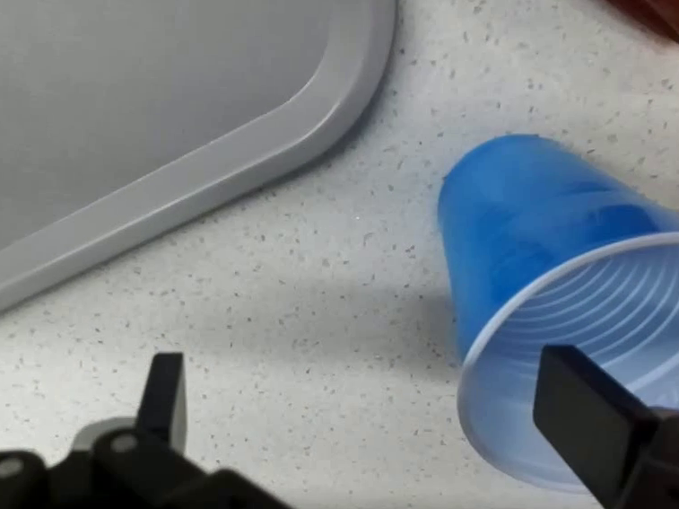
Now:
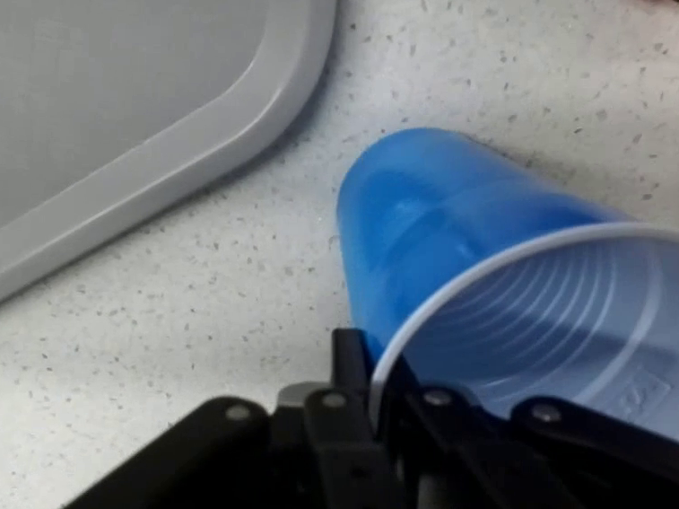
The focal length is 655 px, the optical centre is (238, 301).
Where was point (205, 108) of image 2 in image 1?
[266, 115]
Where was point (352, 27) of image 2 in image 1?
[402, 52]
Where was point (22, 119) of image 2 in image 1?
[102, 117]
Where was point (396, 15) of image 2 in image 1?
[441, 43]
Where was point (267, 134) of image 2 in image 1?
[322, 142]
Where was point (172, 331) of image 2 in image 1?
[216, 312]
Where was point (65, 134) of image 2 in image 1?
[139, 132]
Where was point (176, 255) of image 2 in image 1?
[226, 244]
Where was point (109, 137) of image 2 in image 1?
[178, 137]
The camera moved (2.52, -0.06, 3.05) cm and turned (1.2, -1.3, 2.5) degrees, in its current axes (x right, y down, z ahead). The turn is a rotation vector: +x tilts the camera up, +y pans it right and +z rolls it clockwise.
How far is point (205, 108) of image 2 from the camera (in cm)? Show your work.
Same point in image 1: (266, 115)
Lens distortion: small
Without the rotation = (266, 115) rotated by (-1.2, 1.3, -2.5) degrees = (273, 128)
Shift in x = 273 - 205 = 68 px
Pixels from centre = 273 - 238 = 35 px
Depth = (focal length * move right - pixels from centre * move ahead) / shift = (655 * 2.52 - 35 * 3.05) / 68 = (1650.6 - 106.75) / 68 = 1543.85 / 68 = 22.7 cm
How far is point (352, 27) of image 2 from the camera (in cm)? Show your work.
Same point in image 1: (402, 52)
Lens distortion: small
Without the rotation = (402, 52) rotated by (-1.2, 1.3, -2.5) degrees = (406, 59)
Shift in x = 406 - 352 = 54 px
Pixels from centre = 406 - 238 = 168 px
Depth = (focal length * move right - pixels from centre * move ahead) / shift = (655 * 2.52 - 168 * 3.05) / 54 = (1650.6 - 512.4) / 54 = 1138.2 / 54 = 21.1 cm
